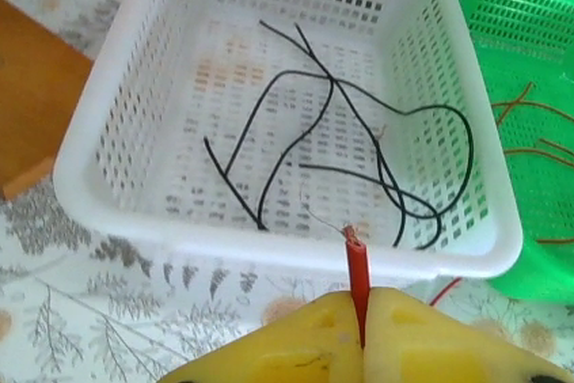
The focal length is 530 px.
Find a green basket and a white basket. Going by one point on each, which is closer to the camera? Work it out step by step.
Green basket: pixel (550, 35), depth ≈ 62.4 cm
White basket: pixel (189, 57), depth ≈ 47.4 cm
Compare the depths: 47.4 < 62.4
Closer to the camera: white basket
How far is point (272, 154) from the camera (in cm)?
43.4
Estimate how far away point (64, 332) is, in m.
0.307
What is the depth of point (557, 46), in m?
0.633
